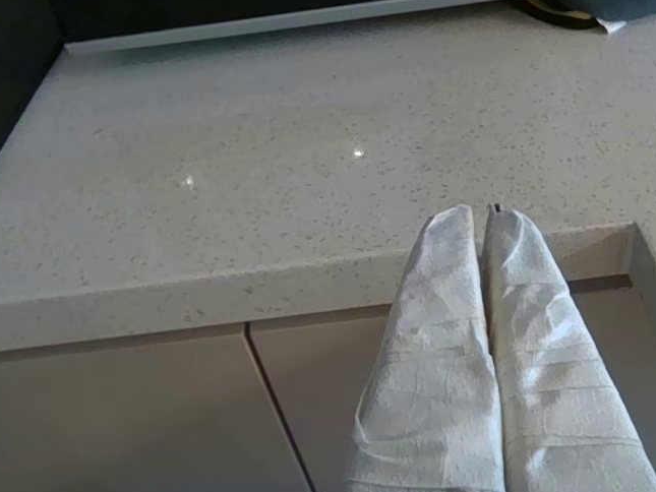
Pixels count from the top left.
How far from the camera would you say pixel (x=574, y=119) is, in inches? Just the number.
15.6
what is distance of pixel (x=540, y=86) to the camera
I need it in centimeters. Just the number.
42.8
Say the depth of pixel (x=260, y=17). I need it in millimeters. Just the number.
488
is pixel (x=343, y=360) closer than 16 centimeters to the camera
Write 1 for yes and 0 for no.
0
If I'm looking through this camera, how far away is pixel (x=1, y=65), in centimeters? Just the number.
57.0
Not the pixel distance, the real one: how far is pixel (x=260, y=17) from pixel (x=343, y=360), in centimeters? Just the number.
25.8
